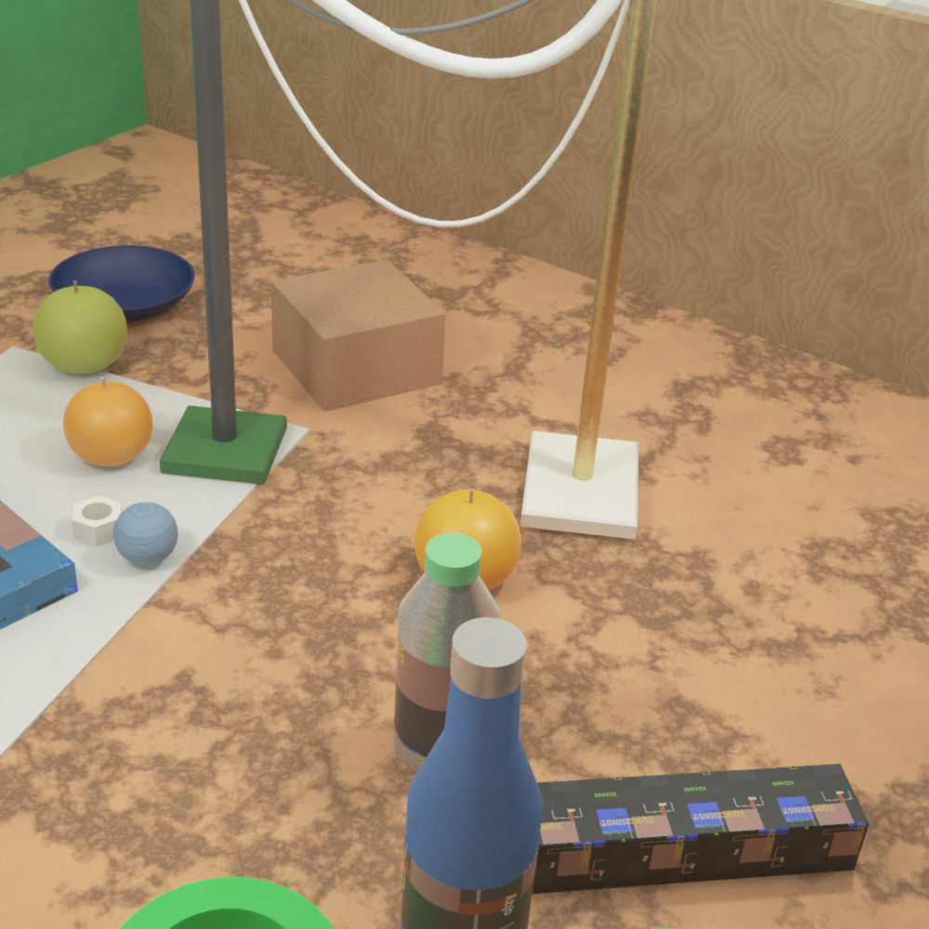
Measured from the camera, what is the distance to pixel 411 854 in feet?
2.034

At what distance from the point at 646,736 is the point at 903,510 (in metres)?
0.333

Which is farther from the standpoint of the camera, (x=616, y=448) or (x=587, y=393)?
(x=616, y=448)

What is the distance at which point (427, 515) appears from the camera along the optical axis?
0.930m

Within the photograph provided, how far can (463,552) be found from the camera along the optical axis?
753mm

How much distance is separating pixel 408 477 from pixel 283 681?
0.776 feet

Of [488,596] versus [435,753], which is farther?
[488,596]

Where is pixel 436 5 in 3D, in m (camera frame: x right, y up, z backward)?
(-0.027, 0.430, -1.315)

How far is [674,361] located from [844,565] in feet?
0.959

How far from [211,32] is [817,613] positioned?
1.807ft

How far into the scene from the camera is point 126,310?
1.191m

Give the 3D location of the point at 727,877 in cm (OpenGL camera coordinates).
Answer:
(14.3, -22.4, -76.2)

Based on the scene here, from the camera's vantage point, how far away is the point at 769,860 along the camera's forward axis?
2.489 ft

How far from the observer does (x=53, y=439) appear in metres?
1.070

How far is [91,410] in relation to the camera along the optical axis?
1.009 metres

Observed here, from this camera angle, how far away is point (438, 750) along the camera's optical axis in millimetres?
597

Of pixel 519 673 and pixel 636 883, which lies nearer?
pixel 519 673
